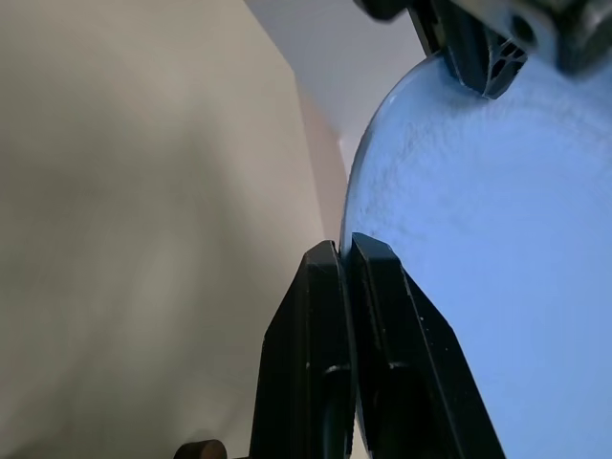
Operator: Are the camera and pixel (x=566, y=190) separated by more than 20 cm?
Robot: No
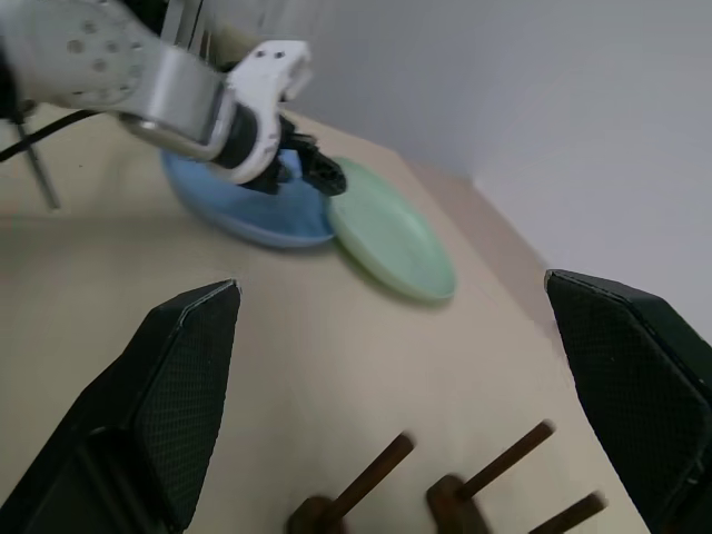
Operator: Are the camera and pixel (x=305, y=264) separated by more than 60 cm?
Robot: No
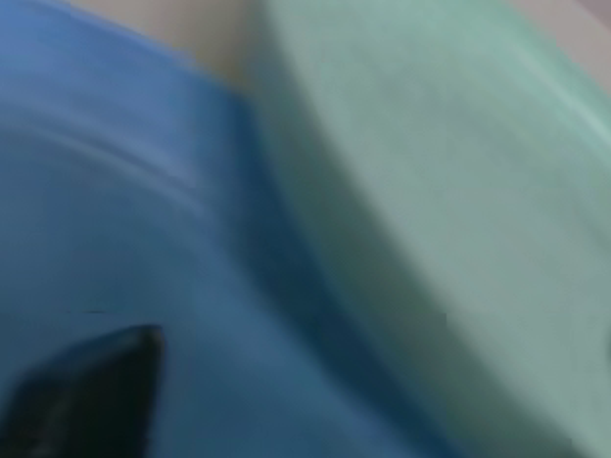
Operator: Are the camera and pixel (x=79, y=196) separated by more than 20 cm?
Robot: No
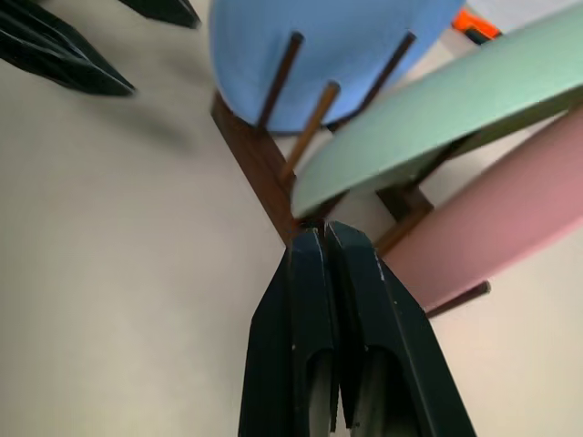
Operator: Are the camera and pixel (x=265, y=308) separated by more than 3.7 cm?
Robot: Yes
